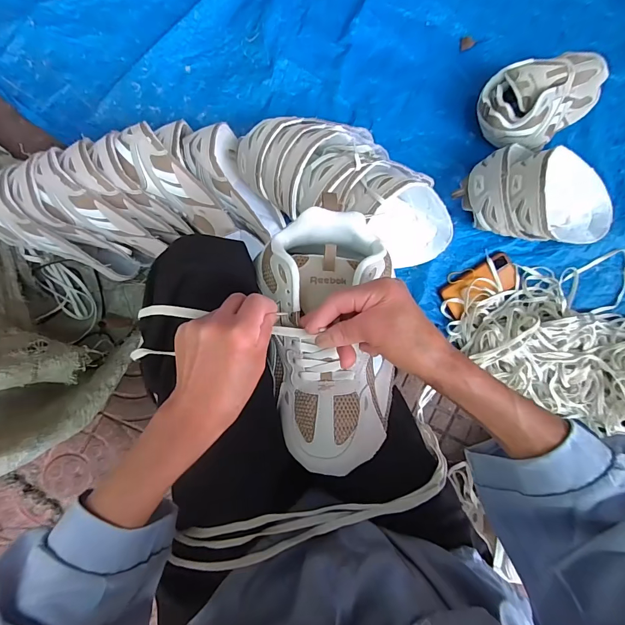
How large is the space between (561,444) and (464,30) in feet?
2.839

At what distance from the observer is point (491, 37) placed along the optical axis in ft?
2.599

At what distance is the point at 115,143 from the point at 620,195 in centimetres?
99.1

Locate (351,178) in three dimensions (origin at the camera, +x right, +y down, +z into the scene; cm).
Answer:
(5.8, -20.8, 57.6)

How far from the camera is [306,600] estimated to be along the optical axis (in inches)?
12.04

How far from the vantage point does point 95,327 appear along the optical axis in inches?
25.75

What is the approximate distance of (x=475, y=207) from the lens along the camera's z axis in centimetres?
71.2

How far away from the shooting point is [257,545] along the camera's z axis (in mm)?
350

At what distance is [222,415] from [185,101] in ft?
2.226

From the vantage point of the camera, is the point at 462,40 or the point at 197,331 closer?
the point at 197,331

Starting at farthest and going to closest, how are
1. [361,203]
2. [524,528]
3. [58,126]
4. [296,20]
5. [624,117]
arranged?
[624,117]
[296,20]
[58,126]
[361,203]
[524,528]

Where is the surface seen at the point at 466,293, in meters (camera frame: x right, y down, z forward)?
(0.300, -0.038, 0.749)

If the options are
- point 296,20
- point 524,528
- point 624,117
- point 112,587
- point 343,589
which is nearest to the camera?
point 112,587

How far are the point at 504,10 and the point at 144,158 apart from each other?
811mm

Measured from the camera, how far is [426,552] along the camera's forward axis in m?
0.339

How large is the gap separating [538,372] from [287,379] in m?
0.593

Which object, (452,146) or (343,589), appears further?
(452,146)

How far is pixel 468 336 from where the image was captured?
0.743 meters

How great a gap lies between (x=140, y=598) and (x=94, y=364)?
372mm

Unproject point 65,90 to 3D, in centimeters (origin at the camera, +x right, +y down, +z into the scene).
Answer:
(-46.2, -41.5, 65.6)

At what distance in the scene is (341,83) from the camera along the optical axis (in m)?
0.754

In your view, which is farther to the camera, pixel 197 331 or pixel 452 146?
pixel 452 146

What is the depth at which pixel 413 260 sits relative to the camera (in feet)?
2.507
